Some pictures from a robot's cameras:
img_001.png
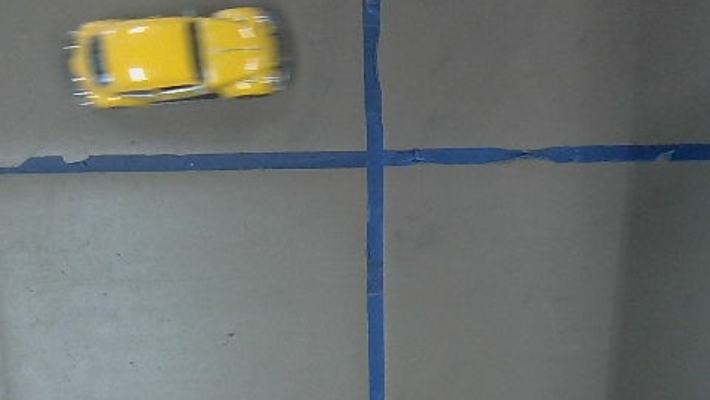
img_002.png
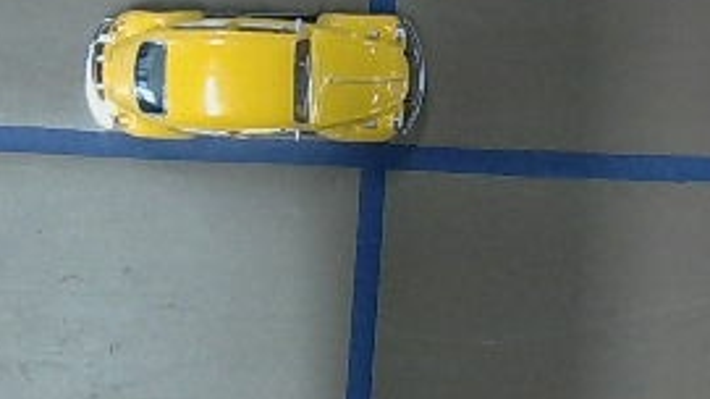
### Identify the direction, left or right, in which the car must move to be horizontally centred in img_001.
right

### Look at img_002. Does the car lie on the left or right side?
left

